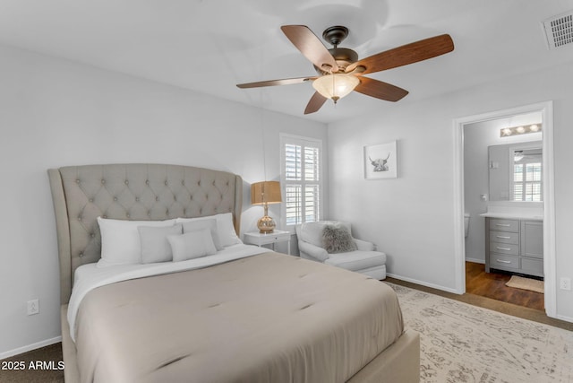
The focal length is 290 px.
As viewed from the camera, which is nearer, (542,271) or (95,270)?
(95,270)

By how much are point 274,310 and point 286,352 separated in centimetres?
30

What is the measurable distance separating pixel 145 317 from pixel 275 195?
2.39 metres

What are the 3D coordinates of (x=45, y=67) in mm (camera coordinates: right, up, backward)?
(-2045, 1047, -2428)

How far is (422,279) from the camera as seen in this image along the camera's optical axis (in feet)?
12.5

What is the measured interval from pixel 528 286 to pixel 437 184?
1812 mm

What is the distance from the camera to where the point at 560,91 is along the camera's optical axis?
2760 millimetres

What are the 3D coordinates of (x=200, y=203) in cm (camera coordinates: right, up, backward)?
(-97, -13, -326)

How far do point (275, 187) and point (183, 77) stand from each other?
1.61 m

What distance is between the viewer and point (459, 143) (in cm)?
342

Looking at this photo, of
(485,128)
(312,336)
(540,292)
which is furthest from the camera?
(485,128)

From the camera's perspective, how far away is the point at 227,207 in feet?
11.5

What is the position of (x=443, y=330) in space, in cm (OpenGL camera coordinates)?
(143, -126, -260)

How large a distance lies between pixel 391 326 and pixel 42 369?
2516mm

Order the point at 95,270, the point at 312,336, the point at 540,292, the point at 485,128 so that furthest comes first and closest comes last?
the point at 485,128 > the point at 540,292 > the point at 95,270 > the point at 312,336

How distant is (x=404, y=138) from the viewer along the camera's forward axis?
13.0 ft

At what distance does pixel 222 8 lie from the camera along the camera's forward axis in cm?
184

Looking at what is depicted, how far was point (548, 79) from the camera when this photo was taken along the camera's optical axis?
2822 millimetres

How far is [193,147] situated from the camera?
130 inches

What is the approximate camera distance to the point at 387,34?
7.02 feet

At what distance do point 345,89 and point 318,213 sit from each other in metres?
2.97

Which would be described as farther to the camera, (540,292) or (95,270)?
(540,292)

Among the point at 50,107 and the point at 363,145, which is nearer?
the point at 50,107
